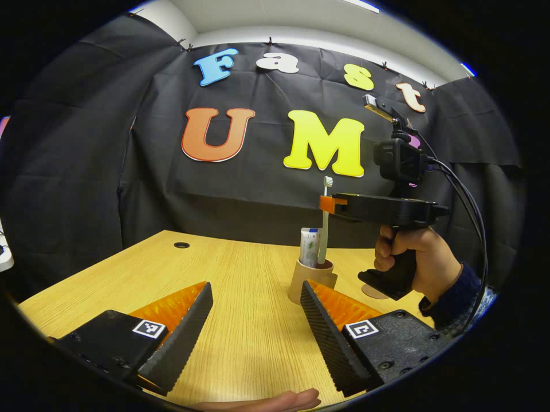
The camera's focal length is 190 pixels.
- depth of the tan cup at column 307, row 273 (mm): 320
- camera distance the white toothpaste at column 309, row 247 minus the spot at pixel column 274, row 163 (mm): -391
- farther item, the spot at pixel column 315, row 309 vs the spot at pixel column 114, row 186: spot at pixel column 114, row 186
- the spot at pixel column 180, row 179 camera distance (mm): 704
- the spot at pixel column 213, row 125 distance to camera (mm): 722
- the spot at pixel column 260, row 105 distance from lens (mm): 736
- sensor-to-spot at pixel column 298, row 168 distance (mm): 745
